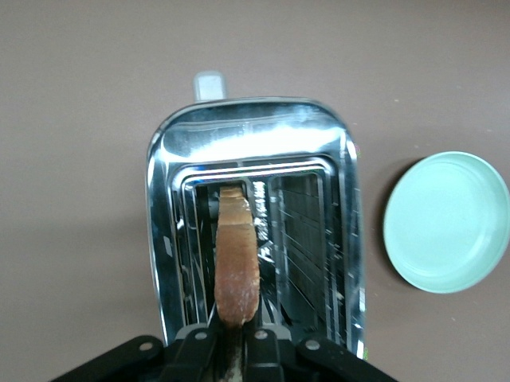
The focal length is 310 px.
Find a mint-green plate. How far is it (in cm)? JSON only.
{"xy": [447, 218], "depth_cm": 44.5}
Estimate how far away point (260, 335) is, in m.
0.117
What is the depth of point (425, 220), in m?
0.439
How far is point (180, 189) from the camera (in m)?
0.204
